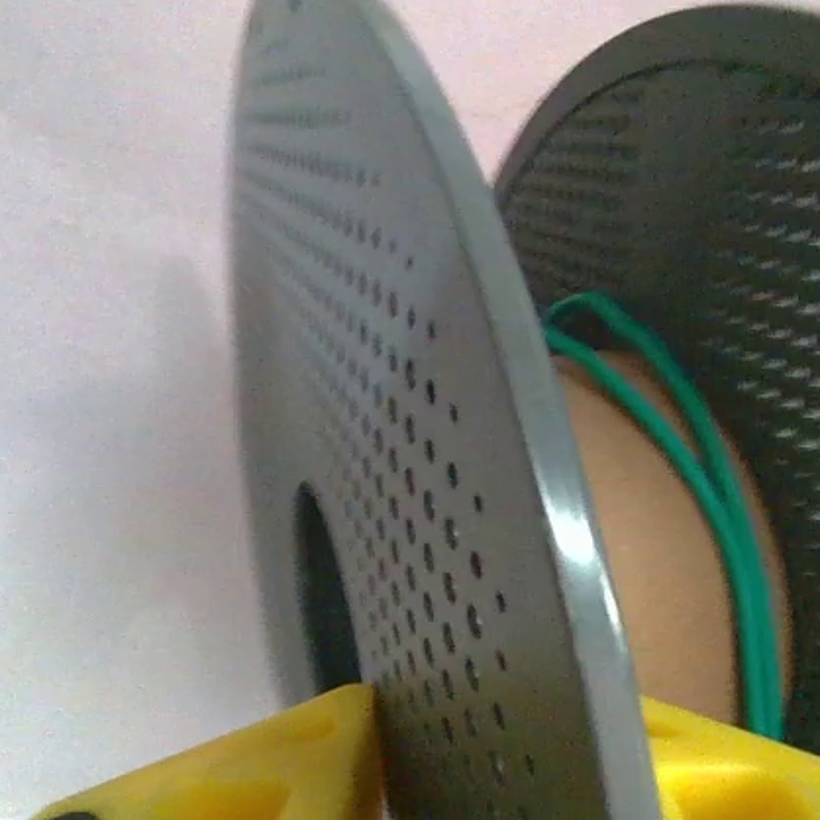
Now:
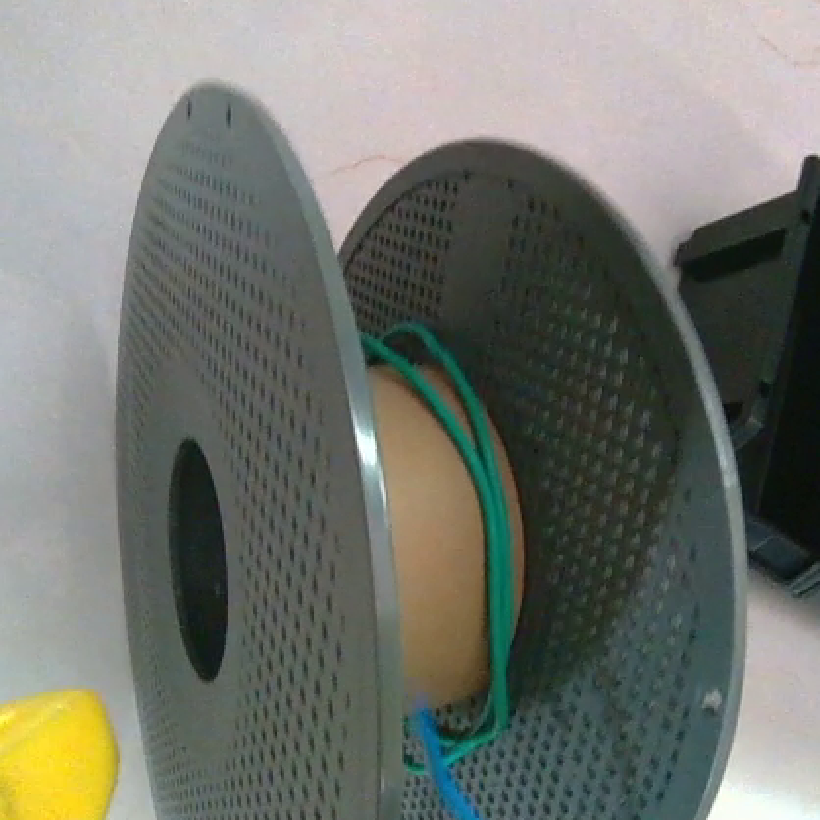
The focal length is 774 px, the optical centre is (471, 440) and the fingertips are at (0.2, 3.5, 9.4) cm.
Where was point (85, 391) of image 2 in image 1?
[202, 381]
